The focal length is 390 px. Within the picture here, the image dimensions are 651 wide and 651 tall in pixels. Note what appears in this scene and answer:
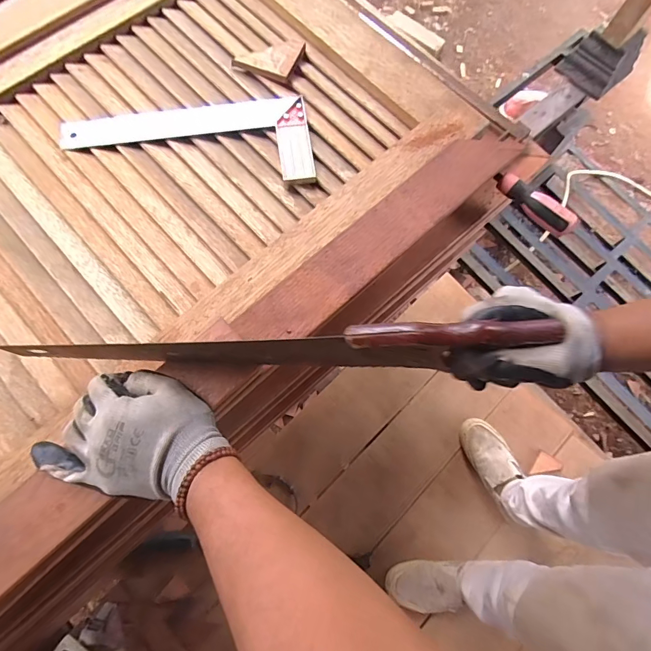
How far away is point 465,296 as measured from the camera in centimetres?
115.9

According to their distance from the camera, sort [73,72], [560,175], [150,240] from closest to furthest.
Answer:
[150,240] → [73,72] → [560,175]

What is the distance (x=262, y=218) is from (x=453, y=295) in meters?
0.825

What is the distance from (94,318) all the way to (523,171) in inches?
22.93

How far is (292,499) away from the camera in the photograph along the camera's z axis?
102.2 cm

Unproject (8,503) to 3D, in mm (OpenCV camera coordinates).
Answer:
(-268, 150, 333)

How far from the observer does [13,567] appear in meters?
0.325

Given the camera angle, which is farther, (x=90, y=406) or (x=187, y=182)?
(x=187, y=182)

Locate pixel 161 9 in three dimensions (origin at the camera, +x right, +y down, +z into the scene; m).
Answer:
(-0.229, -0.441, 0.550)

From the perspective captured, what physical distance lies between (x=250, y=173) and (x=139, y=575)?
0.966 meters

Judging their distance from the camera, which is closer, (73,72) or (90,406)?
(90,406)

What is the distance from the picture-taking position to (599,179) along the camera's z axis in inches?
78.97

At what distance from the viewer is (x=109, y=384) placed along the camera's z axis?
12.94 inches

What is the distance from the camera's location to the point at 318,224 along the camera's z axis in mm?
458

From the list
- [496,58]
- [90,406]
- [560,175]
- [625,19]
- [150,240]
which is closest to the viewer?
[90,406]

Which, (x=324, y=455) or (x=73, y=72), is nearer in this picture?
(x=73, y=72)

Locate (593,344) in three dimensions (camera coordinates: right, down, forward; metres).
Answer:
(0.206, 0.015, 0.303)

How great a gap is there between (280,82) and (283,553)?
0.538 meters

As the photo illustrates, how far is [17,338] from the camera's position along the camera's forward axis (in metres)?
0.422

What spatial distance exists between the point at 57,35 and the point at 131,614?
1123 mm

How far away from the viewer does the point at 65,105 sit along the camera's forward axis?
1.662ft

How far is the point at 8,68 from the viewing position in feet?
1.648

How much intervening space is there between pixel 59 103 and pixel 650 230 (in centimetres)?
242.9
